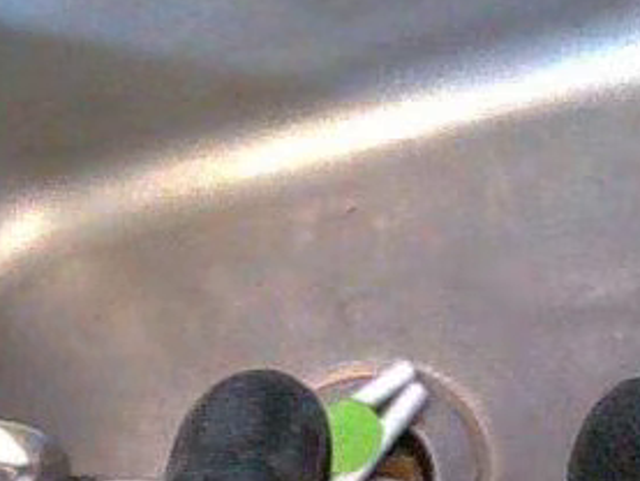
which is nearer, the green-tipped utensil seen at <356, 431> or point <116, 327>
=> the green-tipped utensil seen at <356, 431>
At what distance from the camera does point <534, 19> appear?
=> 31.4 cm
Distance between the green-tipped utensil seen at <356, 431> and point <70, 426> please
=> 10.7 cm
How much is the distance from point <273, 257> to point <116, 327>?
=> 6.5 cm
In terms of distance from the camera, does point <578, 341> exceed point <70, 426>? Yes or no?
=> no
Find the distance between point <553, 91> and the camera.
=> 32.6 cm
